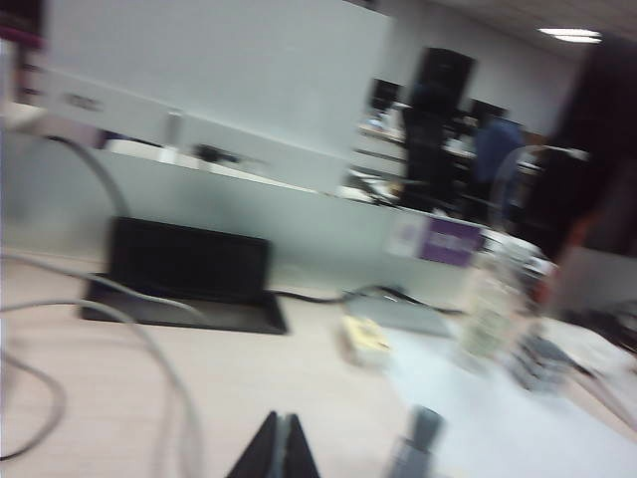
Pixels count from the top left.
Please compare the point at x=429, y=105 and the point at x=69, y=331 and say which is nearer to the camera.

The point at x=69, y=331

I want to know how far the point at x=48, y=76 is from the camera. Don't use digits.

Seventy-six centimetres

How far is it from the point at x=533, y=18 over to the point at x=48, y=76? Don't use digits.

Five hundred thirty-six centimetres

Distance of the point at x=207, y=253 from camera < 28 centimetres? Write 1 for yes and 0 for no.

0

Measure the straight-line distance from the point at x=377, y=112 to the point at x=429, y=105. Don't use digits.

One hundred thirty-two centimetres

